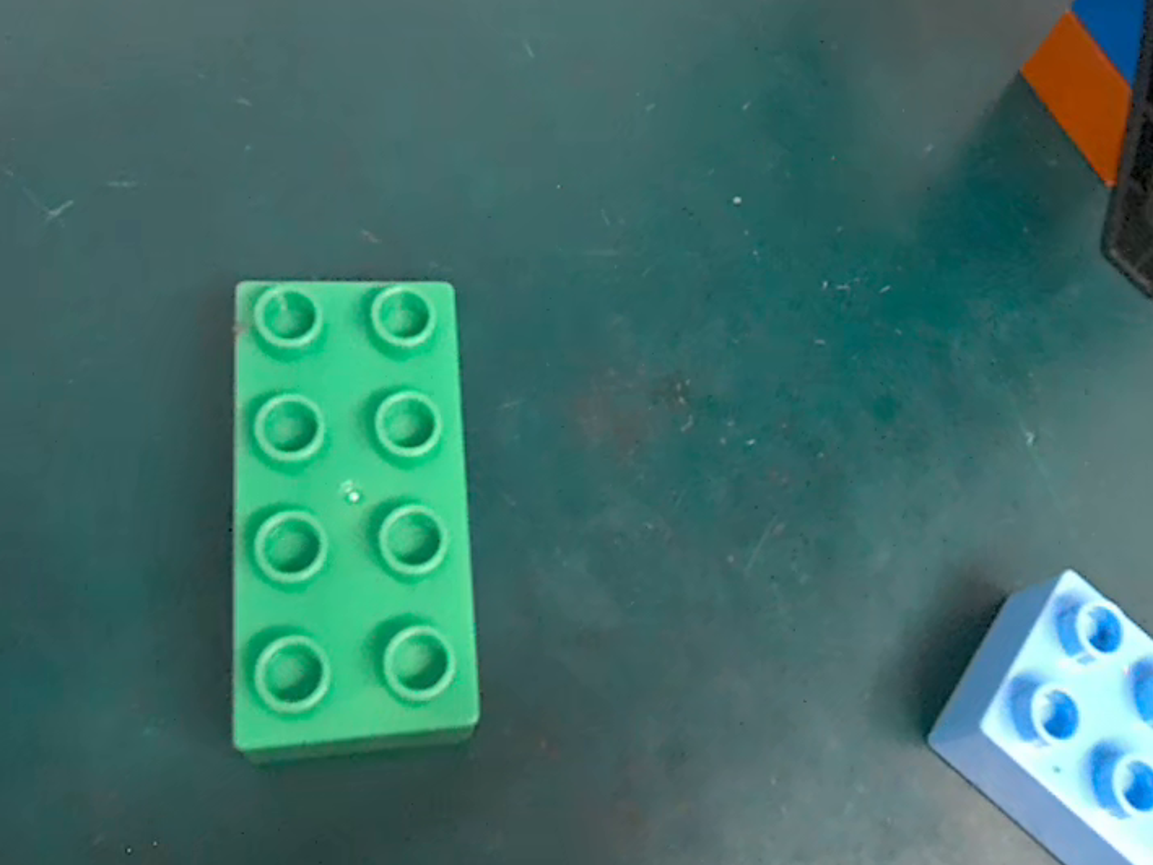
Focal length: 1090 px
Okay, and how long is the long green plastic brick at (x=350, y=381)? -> ~63 millimetres
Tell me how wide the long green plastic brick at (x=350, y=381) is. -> ~31 millimetres
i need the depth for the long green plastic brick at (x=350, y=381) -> ~158 millimetres
